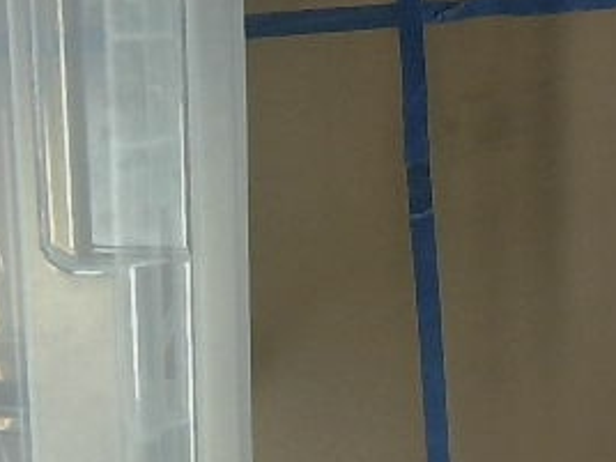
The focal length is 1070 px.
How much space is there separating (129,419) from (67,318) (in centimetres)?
3.3

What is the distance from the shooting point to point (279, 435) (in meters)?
0.475

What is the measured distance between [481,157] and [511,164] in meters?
0.013

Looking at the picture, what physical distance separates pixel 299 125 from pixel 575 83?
11.5cm

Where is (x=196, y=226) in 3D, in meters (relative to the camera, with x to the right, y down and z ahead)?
(-0.029, -0.001, 0.282)

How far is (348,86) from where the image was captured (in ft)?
1.444

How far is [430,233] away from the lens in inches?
17.75

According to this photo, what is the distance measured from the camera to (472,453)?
47.0 cm

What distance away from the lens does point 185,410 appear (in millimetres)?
292

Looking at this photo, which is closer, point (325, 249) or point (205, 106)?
point (205, 106)

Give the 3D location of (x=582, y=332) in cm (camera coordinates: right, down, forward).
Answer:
(11.7, 4.3, 45.5)

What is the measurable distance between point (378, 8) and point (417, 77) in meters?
0.032

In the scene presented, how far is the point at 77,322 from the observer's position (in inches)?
11.93

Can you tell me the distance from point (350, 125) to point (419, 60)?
0.039m

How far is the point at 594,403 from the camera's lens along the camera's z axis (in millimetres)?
461

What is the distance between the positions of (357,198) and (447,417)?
4.10 inches

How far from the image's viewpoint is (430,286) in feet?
1.495

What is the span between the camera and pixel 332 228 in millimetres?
454

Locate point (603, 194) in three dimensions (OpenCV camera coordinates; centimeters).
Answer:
(12.3, -1.5, 44.1)

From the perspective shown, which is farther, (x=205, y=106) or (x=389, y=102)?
(x=389, y=102)
